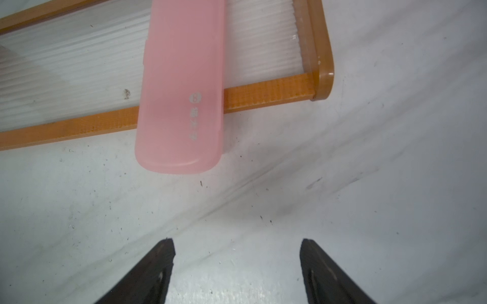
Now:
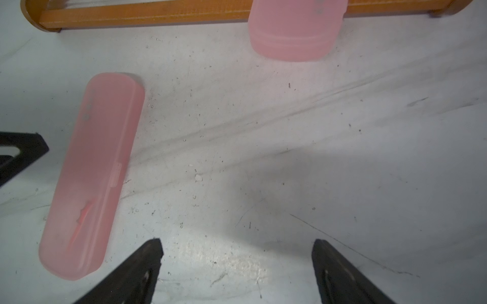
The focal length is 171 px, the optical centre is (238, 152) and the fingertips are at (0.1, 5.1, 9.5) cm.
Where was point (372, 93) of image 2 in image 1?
[275, 181]
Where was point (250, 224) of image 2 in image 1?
out of view
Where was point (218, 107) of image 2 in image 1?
[138, 217]
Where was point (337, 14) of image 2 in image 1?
[213, 133]
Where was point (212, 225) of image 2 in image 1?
out of view
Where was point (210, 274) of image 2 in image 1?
out of view
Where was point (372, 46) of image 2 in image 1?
[267, 133]
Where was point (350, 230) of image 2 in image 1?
out of view
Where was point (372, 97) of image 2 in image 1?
[275, 185]
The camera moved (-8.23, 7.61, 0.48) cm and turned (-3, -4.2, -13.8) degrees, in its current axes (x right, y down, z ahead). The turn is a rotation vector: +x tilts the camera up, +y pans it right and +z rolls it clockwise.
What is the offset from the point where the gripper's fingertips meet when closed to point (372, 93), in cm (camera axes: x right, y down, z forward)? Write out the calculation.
In image 1: (275, 181)
Lens distortion: small
With the camera's turn undone = (275, 181) rotated by (3, 4.2, 13.8) degrees = (281, 182)
Disparity in x = 281 - 372 = -91 px
Pixels from centre = 281 - 238 = 43 px
Depth = (focal length * move right - pixels from centre * move ahead) / disparity = (171 * (-8.23) - 43 * 0.48) / (-91) = (-1407.33 - 20.64) / (-91) = -1427.97 / (-91) = 15.7 cm
Right of the camera ≈ 12.4 cm
Down from the camera ≈ -5.0 cm
Offset = (right, down, depth) - fingertips = (12.4, -5.0, 15.7) - (0.1, 5.1, 9.5) = (12.3, -10.1, 6.2) cm
Is that point where the fingertips would close? no
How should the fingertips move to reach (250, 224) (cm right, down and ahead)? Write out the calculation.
In image 1: out of view, so can't triangulate
Estimated depth ≈ 16.0 cm
Right of the camera ≈ 1.2 cm
Down from the camera ≈ 6.4 cm
Offset = (right, down, depth) - fingertips = (1.2, 6.4, 16.0) - (0.1, 5.1, 9.5) = (1.1, 1.3, 6.5) cm
Is that point where the fingertips would close? no
